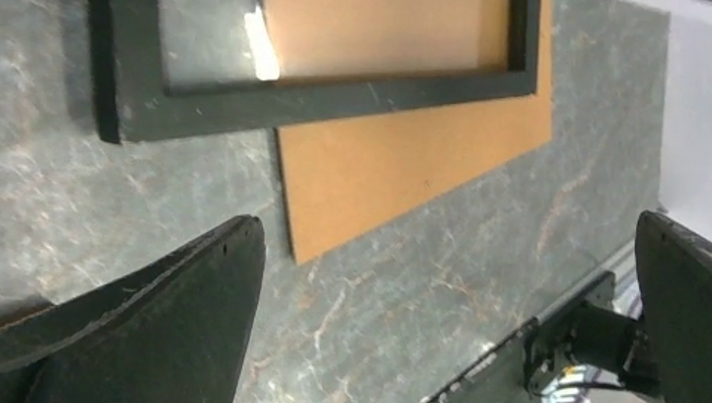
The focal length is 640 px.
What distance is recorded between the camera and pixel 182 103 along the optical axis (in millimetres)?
294

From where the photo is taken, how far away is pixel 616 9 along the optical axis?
0.65 metres

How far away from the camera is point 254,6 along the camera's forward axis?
1.106 feet

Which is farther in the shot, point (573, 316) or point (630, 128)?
point (630, 128)

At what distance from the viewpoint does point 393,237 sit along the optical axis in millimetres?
456

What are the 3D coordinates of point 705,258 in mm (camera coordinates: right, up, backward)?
(59, -10, -102)

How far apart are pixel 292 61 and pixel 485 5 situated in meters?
0.19

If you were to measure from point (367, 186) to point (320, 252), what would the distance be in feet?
0.17

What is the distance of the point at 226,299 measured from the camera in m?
0.13

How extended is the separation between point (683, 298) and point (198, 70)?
0.27 metres

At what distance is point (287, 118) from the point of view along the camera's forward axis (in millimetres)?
334

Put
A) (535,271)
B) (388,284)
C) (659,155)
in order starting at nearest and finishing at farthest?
1. (388,284)
2. (535,271)
3. (659,155)

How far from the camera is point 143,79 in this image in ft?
0.92

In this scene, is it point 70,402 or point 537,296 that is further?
point 537,296

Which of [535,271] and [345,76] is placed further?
[535,271]

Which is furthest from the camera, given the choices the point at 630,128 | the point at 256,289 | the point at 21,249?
the point at 630,128

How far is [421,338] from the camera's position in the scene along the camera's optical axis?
0.50 meters

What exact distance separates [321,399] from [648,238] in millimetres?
340

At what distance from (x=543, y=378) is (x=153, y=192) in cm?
47.9

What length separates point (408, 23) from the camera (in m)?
0.41

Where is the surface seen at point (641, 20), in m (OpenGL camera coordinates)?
(0.337, 0.214, -0.707)

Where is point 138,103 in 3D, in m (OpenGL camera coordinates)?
(-0.089, 0.041, -0.280)

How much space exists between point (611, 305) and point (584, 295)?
8.7 centimetres
